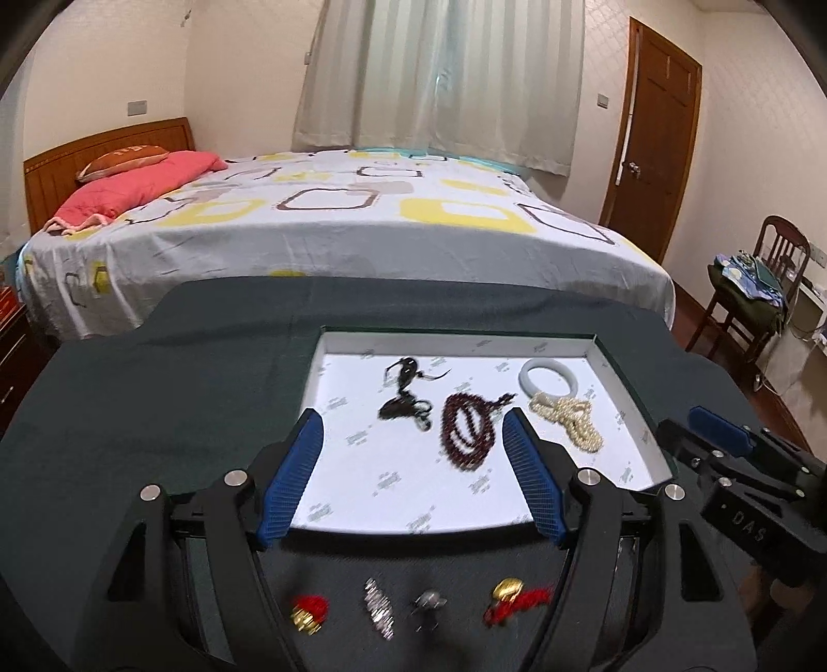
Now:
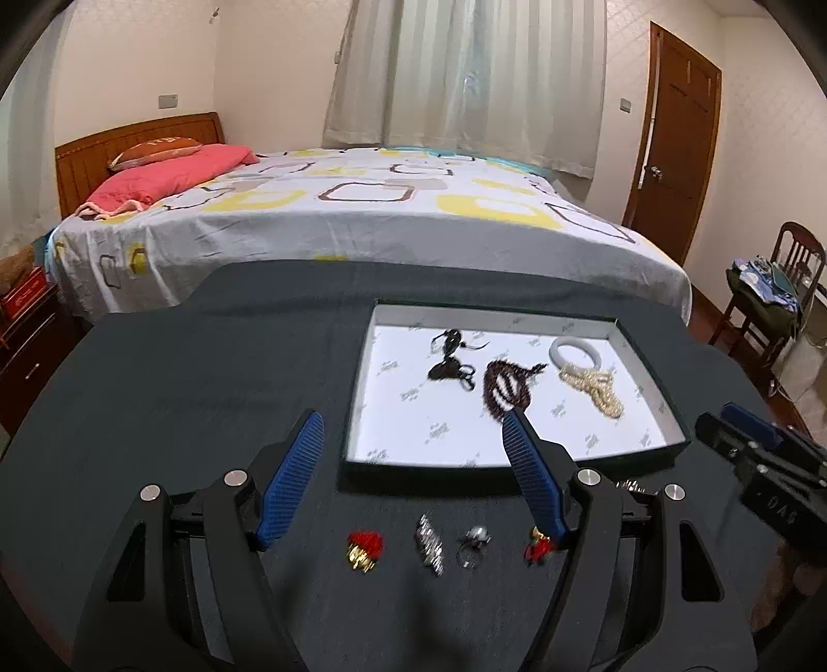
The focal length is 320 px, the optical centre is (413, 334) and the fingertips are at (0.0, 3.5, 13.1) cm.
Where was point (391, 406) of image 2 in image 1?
[336, 451]
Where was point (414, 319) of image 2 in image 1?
[365, 347]
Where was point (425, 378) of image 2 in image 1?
[375, 417]
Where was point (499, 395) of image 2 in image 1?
[457, 438]
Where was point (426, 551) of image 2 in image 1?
[374, 614]
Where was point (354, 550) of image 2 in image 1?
[299, 613]
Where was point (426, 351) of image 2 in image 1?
[378, 384]
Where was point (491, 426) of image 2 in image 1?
[449, 472]
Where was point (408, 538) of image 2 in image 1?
[355, 602]
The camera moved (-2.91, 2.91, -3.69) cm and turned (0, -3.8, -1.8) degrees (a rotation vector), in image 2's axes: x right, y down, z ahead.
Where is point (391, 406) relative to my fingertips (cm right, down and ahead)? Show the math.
In image 1: (336, 451)
Lens distortion: too large to triangulate
Estimated depth ≈ 28.1 cm
Right of the camera ≈ -2.0 cm
Down from the camera ≈ 6.5 cm
Offset = (right, down, depth) - fingertips = (-2.0, 6.5, 28.1) - (0.0, 3.5, 13.1) = (-2.0, 3.0, 15.0) cm
Between the fingers? no
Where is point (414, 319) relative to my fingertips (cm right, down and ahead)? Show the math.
In image 1: (365, 347)
Lens distortion: small
With the camera's turn undone = (365, 347) rotated by (0, 3.8, 1.8) degrees = (386, 346)
Parallax in x = 386 - 414 = -28 px
Pixels from centre = 386 - 413 = -27 px
Depth = (focal length · move right - pixels from centre · move ahead) / parallax = (320 · (-2.91) - (-27) · (-3.69)) / (-28) = (-931.2 - 99.63) / (-28) = -1030.83 / (-28) = 36.8 cm
Right of the camera = (x - centre x) · depth / focal length = (414 - 413) · 36.8 / 320 = 0.1 cm
Down from the camera = (y - centre y) · depth / focal length = (319 - 334) · 36.8 / 320 = -1.7 cm
Offset = (right, down, depth) - fingertips = (0.1, -1.7, 36.8) - (0.0, 3.5, 13.1) = (0.1, -5.2, 23.7) cm
Between the fingers? no
